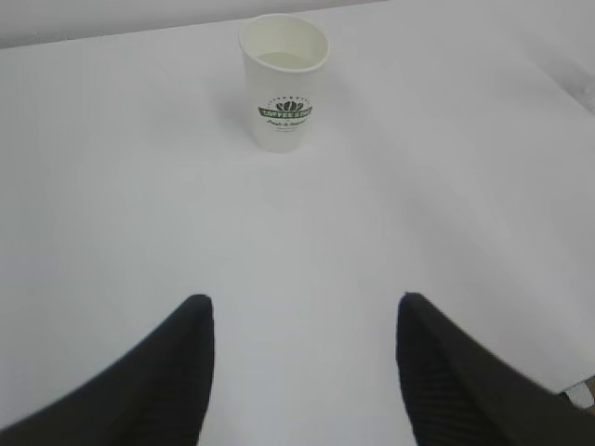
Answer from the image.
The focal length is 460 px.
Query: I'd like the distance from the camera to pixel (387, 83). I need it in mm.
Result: 588 millimetres.
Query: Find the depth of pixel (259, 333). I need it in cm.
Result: 37.0 centimetres.
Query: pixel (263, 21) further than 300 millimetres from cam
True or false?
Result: True.
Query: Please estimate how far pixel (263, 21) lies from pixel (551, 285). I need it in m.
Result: 0.358 metres.
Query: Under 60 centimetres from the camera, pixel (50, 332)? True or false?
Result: True.
